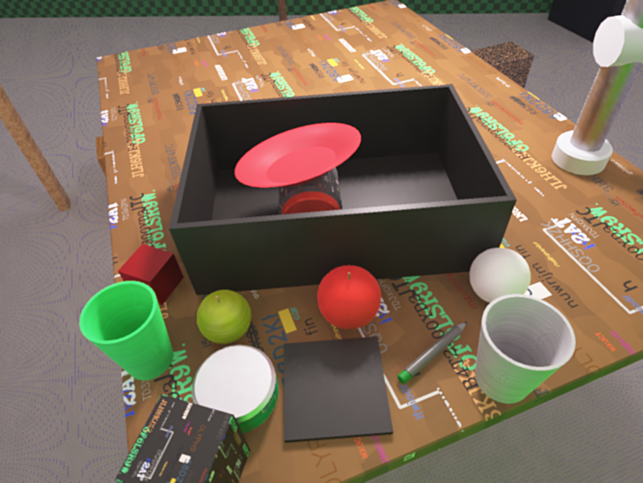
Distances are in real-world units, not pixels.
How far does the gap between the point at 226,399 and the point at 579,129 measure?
62.0 cm

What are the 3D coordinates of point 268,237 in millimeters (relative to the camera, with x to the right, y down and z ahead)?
(-60, -4, 507)

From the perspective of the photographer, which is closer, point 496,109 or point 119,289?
point 119,289

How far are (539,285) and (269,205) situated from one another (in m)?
0.39

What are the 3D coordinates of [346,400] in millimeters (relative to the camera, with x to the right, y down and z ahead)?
(25, 164, 464)

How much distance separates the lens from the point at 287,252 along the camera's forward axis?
52.7cm

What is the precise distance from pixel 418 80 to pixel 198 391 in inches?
29.35

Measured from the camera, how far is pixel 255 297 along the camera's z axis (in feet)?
1.86

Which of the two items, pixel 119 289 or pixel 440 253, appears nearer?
pixel 119 289

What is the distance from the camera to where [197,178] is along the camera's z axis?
598 mm

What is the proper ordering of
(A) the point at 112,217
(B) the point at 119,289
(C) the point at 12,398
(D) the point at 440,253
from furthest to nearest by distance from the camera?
(C) the point at 12,398
(A) the point at 112,217
(D) the point at 440,253
(B) the point at 119,289

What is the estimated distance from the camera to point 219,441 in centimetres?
36.1

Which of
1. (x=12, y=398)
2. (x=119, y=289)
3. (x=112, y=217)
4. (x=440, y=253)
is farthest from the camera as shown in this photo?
(x=12, y=398)

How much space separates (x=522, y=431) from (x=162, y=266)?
114.1cm

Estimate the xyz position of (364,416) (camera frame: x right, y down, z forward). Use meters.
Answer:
(0.043, 0.175, 0.452)

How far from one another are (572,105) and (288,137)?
2263mm

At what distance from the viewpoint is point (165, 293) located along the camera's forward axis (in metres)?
0.57

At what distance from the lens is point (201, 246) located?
509mm

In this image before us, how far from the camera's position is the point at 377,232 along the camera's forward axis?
1.684ft

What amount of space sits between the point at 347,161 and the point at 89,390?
1.16 meters

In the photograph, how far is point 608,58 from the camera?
0.58 metres

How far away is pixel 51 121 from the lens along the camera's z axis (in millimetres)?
2484
